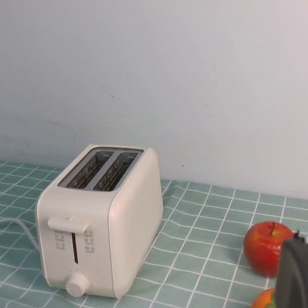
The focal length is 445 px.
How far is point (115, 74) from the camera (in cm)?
93.9
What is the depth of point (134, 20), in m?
0.871
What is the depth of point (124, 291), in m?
0.653
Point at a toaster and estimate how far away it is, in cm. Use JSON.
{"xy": [97, 224], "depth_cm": 58.9}
